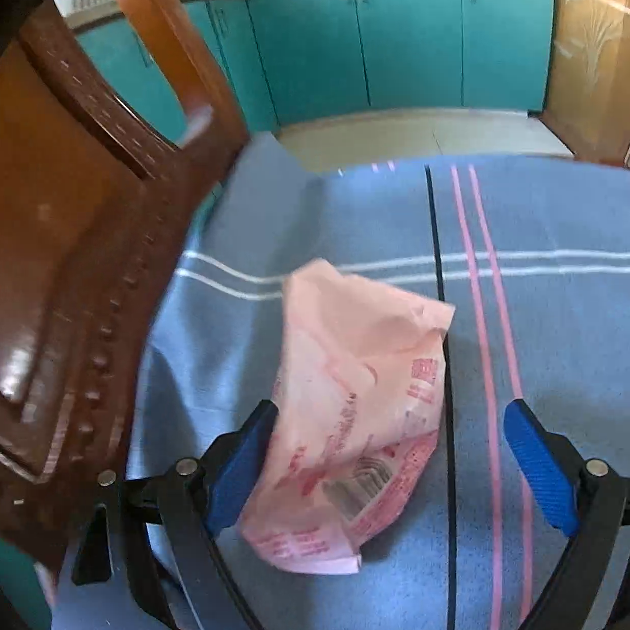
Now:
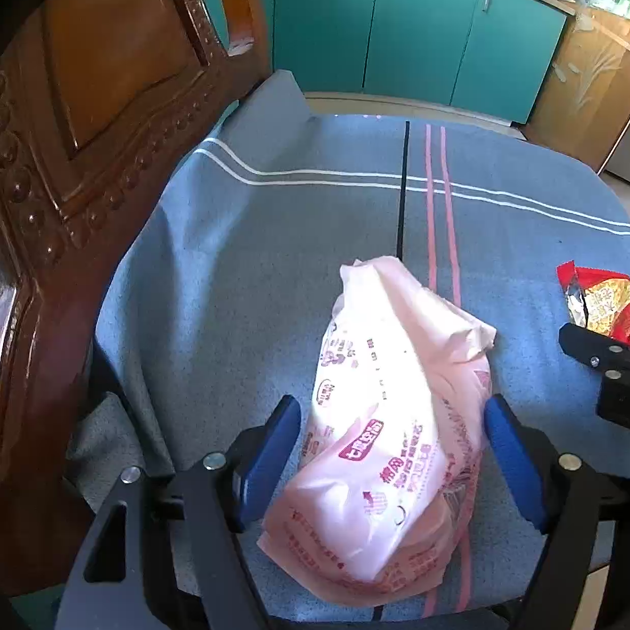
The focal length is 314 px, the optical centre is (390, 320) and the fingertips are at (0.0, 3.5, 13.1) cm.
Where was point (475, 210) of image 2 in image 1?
[534, 292]
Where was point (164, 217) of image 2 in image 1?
[163, 360]
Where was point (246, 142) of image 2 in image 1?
[237, 244]
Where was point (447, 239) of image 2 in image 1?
[505, 349]
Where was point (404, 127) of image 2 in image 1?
[424, 176]
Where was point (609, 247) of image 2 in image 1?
out of view
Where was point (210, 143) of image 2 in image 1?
[192, 260]
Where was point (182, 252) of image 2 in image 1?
[194, 410]
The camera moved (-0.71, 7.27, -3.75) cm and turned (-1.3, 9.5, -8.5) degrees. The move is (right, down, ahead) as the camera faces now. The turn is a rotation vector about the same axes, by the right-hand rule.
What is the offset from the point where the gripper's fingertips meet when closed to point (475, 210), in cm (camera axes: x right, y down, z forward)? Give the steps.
Match in image 1: (534, 292)
Lens distortion: too large to triangulate
Depth ≈ 22.1 cm
Right of the camera ≈ 6.5 cm
Down from the camera ≈ -8.3 cm
Offset = (right, down, depth) − fingertips = (6.5, -8.3, 22.1) − (0.0, 3.5, 13.1) = (6.5, -11.8, 9.0) cm
If I closed now, would that point be between the fingertips? no
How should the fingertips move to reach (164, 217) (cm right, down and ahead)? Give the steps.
Match in image 1: (163, 360)
Lens distortion: too large to triangulate
Depth ≈ 17.1 cm
Right of the camera ≈ -16.1 cm
Down from the camera ≈ -7.3 cm
Offset = (right, down, depth) − fingertips = (-16.1, -7.3, 17.1) − (0.0, 3.5, 13.1) = (-16.1, -10.8, 4.0) cm
If I closed now, would that point be between the fingertips? no
